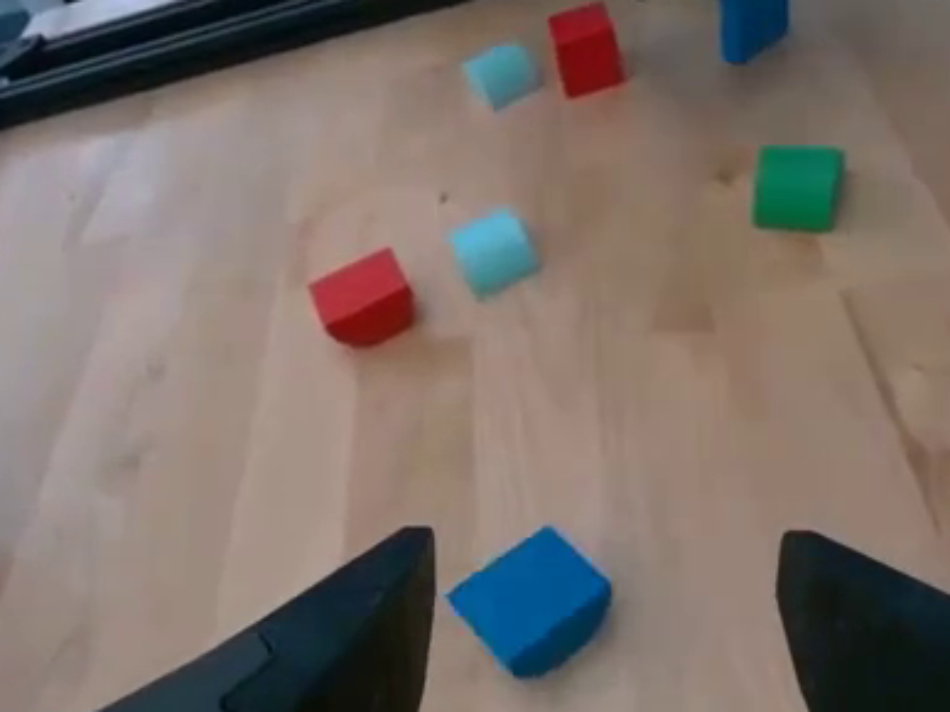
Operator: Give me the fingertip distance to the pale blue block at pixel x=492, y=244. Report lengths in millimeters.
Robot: about 241mm
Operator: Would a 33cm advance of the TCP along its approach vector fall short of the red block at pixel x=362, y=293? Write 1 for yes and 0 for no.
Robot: 0
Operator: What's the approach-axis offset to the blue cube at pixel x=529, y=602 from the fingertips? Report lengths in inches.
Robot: about 3.9in
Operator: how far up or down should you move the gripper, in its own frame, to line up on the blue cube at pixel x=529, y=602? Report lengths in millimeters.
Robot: 66mm down
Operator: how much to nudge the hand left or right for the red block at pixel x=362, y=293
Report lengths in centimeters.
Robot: 8.2cm left
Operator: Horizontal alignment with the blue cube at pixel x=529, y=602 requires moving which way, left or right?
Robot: left
